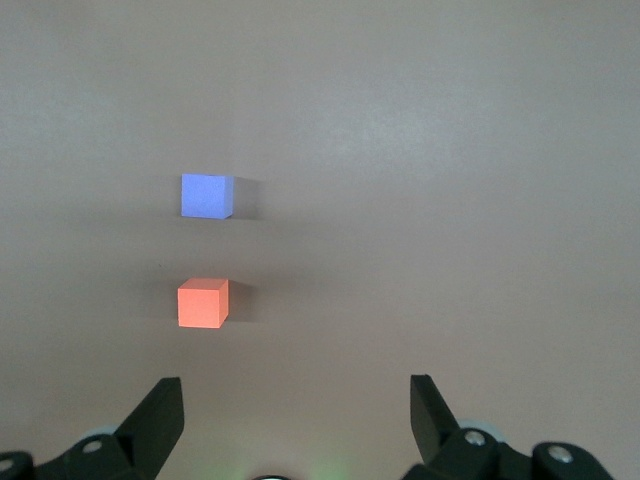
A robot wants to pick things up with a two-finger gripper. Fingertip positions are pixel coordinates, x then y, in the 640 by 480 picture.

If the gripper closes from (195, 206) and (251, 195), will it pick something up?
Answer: No

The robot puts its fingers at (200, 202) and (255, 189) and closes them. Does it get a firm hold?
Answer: No

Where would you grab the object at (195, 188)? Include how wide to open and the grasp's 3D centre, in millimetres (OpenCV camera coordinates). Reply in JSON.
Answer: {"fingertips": [[207, 168], [209, 220]], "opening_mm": 77, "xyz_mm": [-169, -70, 574]}

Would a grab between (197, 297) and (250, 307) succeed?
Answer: No

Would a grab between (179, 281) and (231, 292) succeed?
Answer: Yes

